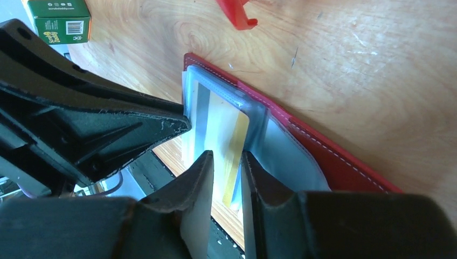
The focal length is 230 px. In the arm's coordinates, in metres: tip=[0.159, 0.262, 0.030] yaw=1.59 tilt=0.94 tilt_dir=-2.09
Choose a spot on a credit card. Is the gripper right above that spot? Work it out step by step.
Credit card: pixel (218, 121)
Spot straight below the gripper: (228, 151)
Error right in the image ≈ -0.011 m
Error up in the image ≈ 0.017 m
Image right, in the arm's axes = (cos(yaw), sin(yaw)) = (cos(1.59), sin(1.59)) = (-0.019, 1.000)
Image up, in the arm's axes = (-sin(yaw), cos(yaw)) = (-1.000, -0.019)
Move = error right * image right + error up * image up = -0.011 * (-0.019, 1.000) + 0.017 * (-1.000, -0.019) = (-0.017, -0.011) m
New position = tip + move = (0.159, 0.262) + (-0.017, -0.011) = (0.142, 0.251) m
Distance to move = sqrt((-0.017)^2 + (-0.011)^2) = 0.02025 m
Lined up (within 0.02 m)? 0.02025 >= 0.02, so no
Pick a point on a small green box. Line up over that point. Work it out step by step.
Small green box: pixel (58, 20)
Spot straight below the gripper: (228, 151)
Error right in the image ≈ -0.316 m
Error up in the image ≈ 0.081 m
Image right, in the arm's axes = (cos(yaw), sin(yaw)) = (cos(1.59), sin(1.59)) = (-0.019, 1.000)
Image up, in the arm's axes = (-sin(yaw), cos(yaw)) = (-1.000, -0.019)
Move = error right * image right + error up * image up = -0.316 * (-0.019, 1.000) + 0.081 * (-1.000, -0.019) = (-0.075, -0.318) m
New position = tip + move = (0.159, 0.262) + (-0.075, -0.318) = (0.084, -0.056) m
Distance to move = sqrt((-0.075)^2 + (-0.318)^2) = 0.327 m
Already lined up (within 0.02 m)? 0.327 >= 0.02, so no
